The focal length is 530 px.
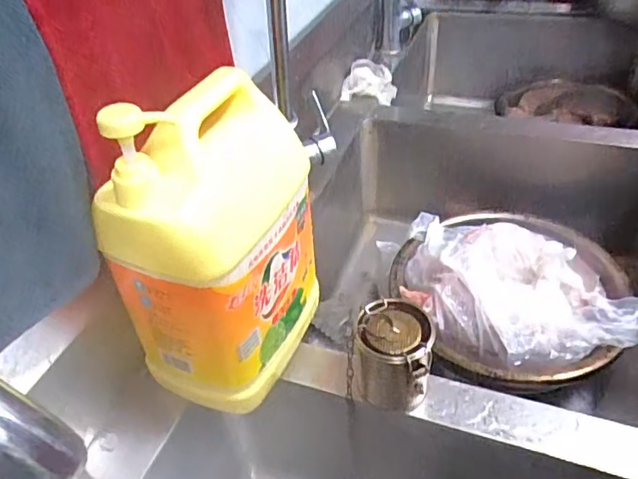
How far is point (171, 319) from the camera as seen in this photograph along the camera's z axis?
1.470ft

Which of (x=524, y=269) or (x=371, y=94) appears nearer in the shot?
(x=524, y=269)

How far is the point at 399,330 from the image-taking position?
0.49 m

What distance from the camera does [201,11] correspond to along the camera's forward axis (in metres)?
0.50

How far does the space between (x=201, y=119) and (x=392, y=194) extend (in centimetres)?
76.0

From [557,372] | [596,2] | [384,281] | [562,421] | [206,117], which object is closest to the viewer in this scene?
[206,117]

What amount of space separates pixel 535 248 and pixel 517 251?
1.47 inches

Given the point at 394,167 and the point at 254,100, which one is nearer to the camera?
the point at 254,100

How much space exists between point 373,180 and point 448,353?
0.47 m

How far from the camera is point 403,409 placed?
0.52 meters

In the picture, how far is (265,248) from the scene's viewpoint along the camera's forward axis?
1.479ft

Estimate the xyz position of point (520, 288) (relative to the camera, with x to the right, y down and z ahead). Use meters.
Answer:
(0.286, 0.069, 0.761)

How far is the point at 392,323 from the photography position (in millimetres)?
500

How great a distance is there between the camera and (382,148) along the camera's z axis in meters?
1.04

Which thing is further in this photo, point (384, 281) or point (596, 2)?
point (596, 2)

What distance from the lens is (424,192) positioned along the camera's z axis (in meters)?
1.12

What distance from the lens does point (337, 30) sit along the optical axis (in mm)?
1016

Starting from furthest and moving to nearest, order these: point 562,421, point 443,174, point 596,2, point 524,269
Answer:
point 596,2 → point 443,174 → point 524,269 → point 562,421

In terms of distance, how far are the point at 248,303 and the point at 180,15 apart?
26.7 cm

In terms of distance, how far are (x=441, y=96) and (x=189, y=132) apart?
1.21m

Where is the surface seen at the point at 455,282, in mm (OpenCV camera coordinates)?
(196, 62, 766)

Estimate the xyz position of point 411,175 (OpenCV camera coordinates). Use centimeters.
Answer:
(18.9, -13.1, 109.3)

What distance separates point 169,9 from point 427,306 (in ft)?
1.71
